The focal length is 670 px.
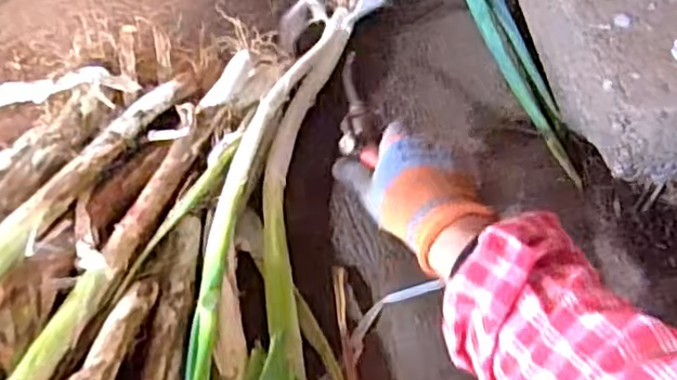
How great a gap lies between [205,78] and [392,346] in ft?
0.932

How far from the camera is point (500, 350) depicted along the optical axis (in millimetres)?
382

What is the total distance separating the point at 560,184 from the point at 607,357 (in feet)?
1.063

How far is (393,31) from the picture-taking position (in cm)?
72.9

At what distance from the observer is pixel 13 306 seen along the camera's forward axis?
20.30 inches

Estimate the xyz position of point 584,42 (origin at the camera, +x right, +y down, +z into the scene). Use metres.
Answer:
(0.187, -0.111, 0.483)

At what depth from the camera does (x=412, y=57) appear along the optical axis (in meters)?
0.714

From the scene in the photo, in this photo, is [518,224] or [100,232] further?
[100,232]

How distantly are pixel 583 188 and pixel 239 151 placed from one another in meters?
0.316

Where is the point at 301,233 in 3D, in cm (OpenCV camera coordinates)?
(-2.9, 3.6, 60.0)

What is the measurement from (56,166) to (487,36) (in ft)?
1.381

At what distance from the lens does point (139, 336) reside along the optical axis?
0.533 m

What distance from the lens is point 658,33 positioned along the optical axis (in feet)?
1.519

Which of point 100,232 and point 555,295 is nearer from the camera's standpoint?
point 555,295

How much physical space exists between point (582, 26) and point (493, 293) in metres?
0.238

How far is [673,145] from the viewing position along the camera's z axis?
18.39 inches

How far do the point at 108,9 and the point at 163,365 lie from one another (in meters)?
0.372

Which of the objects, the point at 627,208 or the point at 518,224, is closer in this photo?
the point at 518,224

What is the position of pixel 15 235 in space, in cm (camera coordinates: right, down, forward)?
(-22.0, 2.9, 51.7)

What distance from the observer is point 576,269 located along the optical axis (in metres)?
0.388

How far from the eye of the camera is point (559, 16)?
1.718ft
